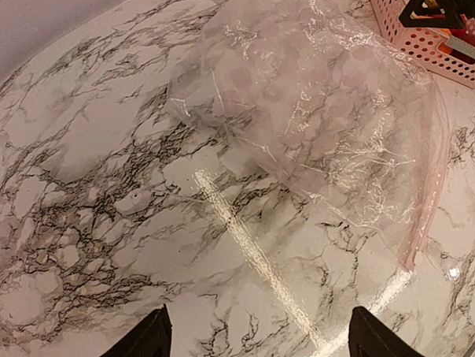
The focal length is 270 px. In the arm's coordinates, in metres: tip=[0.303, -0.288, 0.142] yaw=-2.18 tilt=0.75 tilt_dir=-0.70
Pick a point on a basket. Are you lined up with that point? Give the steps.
Basket: at (420, 42)
Where the gripper would land if lowered vertically: (247, 294)
Error right in the image ≈ 0.238 m
Error up in the image ≈ 0.294 m
Image right, in the arm's axes = (cos(yaw), sin(yaw)) = (cos(-2.18), sin(-2.18)) = (-0.572, -0.820)
Image up, in the arm's axes = (-sin(yaw), cos(yaw)) = (0.820, -0.572)
Move = error right × image right + error up × image up = 0.238 × (-0.572, -0.820) + 0.294 × (0.820, -0.572) = (0.105, -0.363) m
New position = tip + move = (0.303, -0.288) + (0.105, -0.363) = (0.408, -0.651) m
Length of the move = √(0.105² + (-0.363)²) = 0.378 m
Lined up (within 0.02 m)? 0.378 ≥ 0.02, so no
